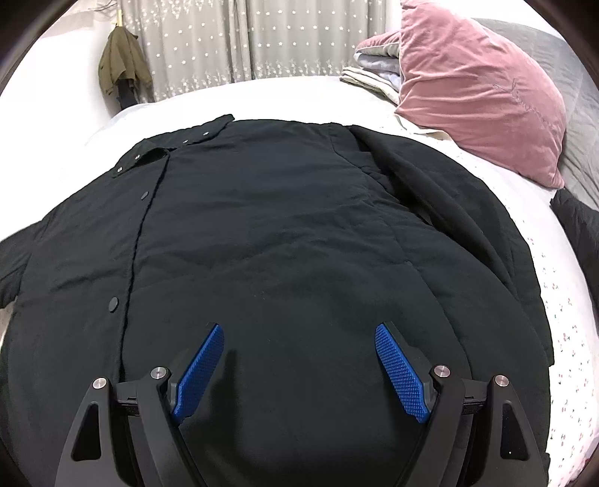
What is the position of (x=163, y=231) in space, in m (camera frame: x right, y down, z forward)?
(-0.145, -0.034, 0.215)

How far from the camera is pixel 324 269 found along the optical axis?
17.5 centimetres

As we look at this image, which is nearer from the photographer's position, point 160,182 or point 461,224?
point 461,224

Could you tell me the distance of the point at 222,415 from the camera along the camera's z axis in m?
0.111

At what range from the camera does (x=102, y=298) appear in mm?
169

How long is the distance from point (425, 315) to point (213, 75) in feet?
7.716

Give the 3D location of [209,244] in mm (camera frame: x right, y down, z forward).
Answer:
(-81, -17, 198)

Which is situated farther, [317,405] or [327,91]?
[327,91]

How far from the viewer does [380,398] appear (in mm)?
115

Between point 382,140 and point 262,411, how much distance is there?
1.036 feet

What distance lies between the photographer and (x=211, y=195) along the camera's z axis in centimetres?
25.1

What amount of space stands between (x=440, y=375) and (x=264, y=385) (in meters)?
0.098

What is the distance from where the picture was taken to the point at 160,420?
0.046 metres

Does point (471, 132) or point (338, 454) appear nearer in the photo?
point (338, 454)

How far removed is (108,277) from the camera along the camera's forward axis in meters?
0.185

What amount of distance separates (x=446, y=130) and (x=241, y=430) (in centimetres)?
60.7

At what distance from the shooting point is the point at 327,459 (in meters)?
0.093

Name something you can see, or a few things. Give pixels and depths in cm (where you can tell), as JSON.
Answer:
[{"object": "dark garment", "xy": [577, 225]}, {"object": "pink pillow", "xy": [479, 86]}, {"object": "large black buttoned coat", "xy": [281, 225], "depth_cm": 20.8}]
